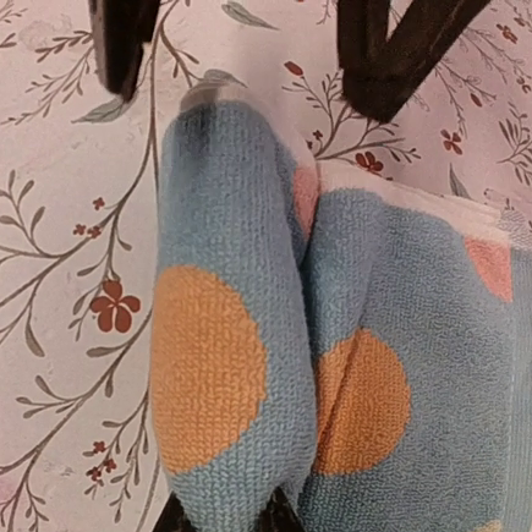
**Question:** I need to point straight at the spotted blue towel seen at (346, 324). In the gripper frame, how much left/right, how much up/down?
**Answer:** Right: 3.3 cm / up: 3.2 cm.

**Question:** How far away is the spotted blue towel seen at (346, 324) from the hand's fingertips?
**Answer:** 5.7 cm.

